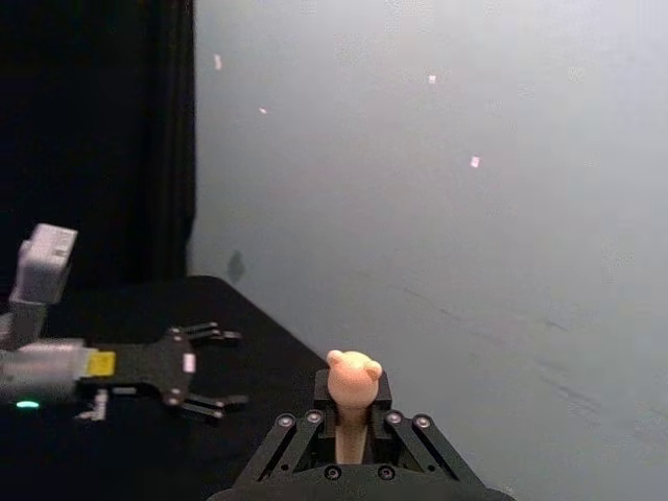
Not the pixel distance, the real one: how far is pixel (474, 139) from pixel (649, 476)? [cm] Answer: roughly 36.0 centimetres
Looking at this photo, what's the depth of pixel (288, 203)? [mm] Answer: That's 713 millimetres.
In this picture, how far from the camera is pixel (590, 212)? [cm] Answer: Looks like 37.8 centimetres.
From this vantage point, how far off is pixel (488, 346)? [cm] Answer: 46.8 centimetres or so.
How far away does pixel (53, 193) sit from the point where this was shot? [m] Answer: It's about 0.865 metres away.
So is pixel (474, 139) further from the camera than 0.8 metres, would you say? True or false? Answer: false
